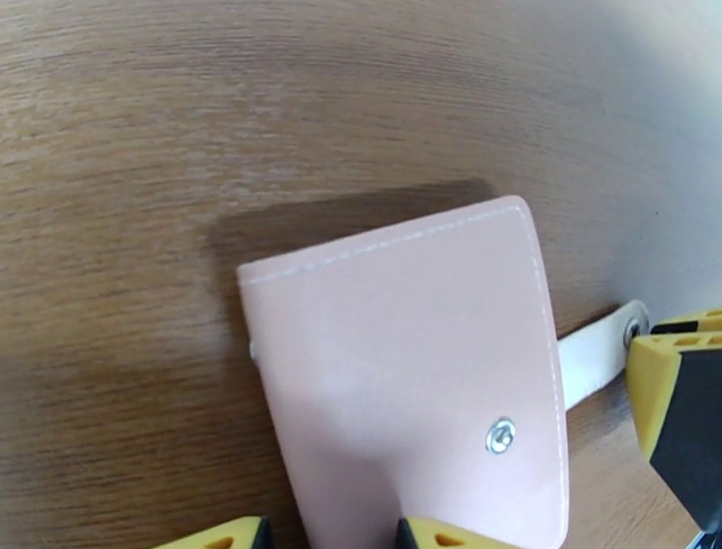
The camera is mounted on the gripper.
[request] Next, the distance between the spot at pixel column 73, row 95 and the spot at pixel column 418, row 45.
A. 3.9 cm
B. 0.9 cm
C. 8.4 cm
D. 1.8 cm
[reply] C. 8.4 cm
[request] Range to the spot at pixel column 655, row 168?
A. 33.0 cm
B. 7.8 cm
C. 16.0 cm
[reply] C. 16.0 cm
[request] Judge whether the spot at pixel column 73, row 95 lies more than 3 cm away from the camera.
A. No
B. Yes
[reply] B. Yes
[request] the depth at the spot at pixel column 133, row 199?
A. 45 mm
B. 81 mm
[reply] B. 81 mm
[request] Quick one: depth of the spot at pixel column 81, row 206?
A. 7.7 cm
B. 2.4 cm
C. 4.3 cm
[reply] A. 7.7 cm
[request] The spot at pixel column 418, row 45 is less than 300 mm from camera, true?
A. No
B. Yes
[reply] B. Yes
